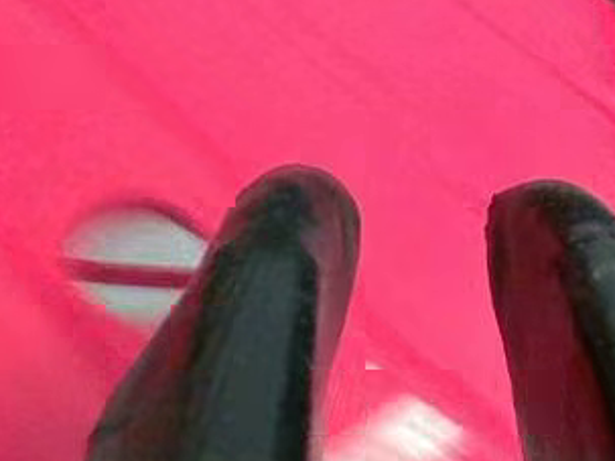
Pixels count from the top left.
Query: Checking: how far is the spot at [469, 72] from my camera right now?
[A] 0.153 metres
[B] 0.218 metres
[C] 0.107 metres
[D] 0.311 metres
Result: B
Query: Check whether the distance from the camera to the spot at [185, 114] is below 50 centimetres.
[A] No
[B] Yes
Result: B
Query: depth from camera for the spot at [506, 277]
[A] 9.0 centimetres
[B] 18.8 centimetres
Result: A
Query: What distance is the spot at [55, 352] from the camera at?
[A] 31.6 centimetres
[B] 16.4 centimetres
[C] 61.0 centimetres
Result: B
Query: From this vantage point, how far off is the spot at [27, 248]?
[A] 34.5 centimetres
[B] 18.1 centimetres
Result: B
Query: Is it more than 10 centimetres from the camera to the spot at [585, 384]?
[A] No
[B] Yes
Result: A
